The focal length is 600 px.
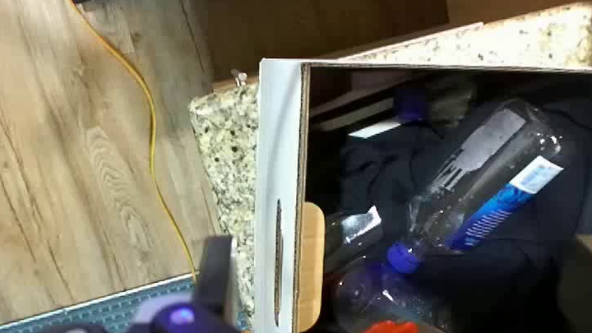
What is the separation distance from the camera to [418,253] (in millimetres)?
527

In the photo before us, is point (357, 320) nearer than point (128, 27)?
Yes

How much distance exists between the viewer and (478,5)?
1.277m

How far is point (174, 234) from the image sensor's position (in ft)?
4.970

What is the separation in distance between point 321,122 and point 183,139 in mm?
926

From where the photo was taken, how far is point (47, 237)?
1.465 meters

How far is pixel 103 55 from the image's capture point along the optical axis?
4.617ft

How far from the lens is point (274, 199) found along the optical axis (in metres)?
0.439

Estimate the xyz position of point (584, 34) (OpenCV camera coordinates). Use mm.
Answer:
(321, -146, 685)

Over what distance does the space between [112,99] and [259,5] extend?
0.412m

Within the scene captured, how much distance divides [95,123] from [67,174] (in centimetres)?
14.3

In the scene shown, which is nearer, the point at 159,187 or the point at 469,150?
the point at 469,150

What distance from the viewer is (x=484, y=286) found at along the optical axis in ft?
1.778

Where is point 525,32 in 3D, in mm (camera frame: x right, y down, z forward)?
(252, -146, 674)

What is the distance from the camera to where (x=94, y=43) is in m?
1.399

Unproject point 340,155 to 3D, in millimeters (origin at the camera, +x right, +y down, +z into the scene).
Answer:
(41, -9, 554)

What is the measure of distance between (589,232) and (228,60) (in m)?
1.089

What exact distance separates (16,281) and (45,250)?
0.108m

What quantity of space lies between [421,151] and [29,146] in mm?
1153

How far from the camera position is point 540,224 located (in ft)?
1.667

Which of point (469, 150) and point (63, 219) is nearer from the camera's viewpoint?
point (469, 150)
